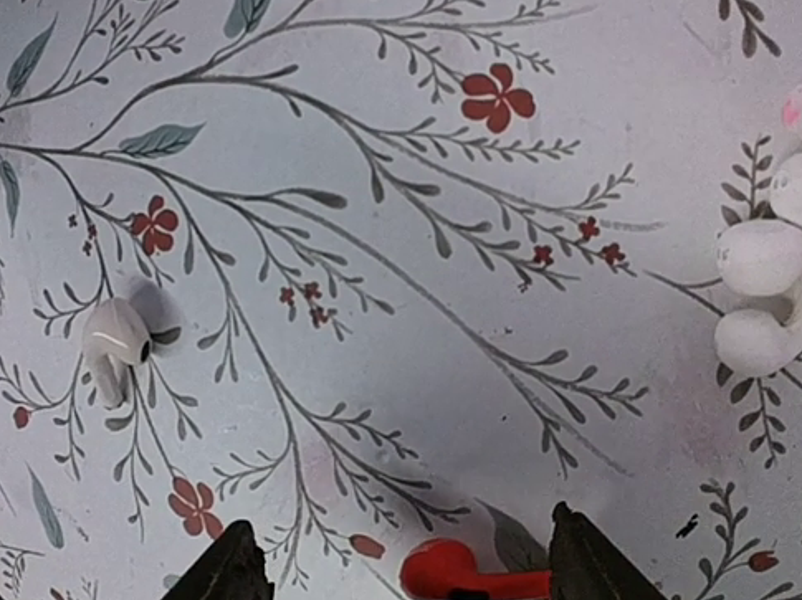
Compared with the red earbud at (439, 571), is the white earbud at (116, 342) on the right or the left in the picture?
left
As the frame is displayed, does the white earbud at (116, 342) sit down or up from the red earbud at (439, 571)?
up
